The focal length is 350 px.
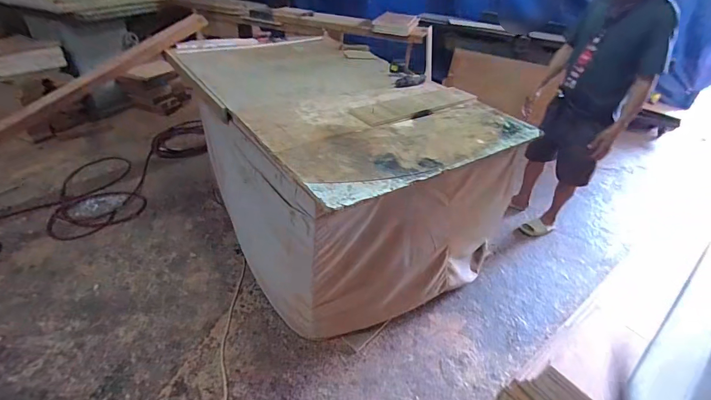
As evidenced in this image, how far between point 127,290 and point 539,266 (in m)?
2.14

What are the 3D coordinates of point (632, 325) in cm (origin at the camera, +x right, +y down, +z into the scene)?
(114.7, 51.7, 143.5)

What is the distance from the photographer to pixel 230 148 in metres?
1.51

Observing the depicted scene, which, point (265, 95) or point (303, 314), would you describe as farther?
point (265, 95)

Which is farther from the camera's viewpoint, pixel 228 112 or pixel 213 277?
pixel 213 277

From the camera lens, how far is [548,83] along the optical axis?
6.440 feet

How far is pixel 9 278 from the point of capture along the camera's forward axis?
1685 mm

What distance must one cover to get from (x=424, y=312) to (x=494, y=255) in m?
0.61

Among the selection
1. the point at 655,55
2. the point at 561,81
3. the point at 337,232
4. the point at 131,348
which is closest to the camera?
the point at 337,232

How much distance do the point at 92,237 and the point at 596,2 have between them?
2.76 m

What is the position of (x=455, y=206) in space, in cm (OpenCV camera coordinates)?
(43.6, 2.8, 150.4)

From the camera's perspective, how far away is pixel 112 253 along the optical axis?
1.71 m

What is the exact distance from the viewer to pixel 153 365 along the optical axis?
4.396 feet

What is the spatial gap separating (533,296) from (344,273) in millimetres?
1080

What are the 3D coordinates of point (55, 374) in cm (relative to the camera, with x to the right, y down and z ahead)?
(-116.2, 67.5, 135.0)

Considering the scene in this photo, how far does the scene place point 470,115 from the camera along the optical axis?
5.341 feet

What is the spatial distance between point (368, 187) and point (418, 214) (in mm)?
363

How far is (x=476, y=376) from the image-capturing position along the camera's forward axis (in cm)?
141.8

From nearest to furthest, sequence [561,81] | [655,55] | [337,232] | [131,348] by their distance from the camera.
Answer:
[337,232]
[131,348]
[655,55]
[561,81]

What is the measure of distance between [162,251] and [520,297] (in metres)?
1.85

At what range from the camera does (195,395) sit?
129.4 centimetres

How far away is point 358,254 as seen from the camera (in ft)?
4.32
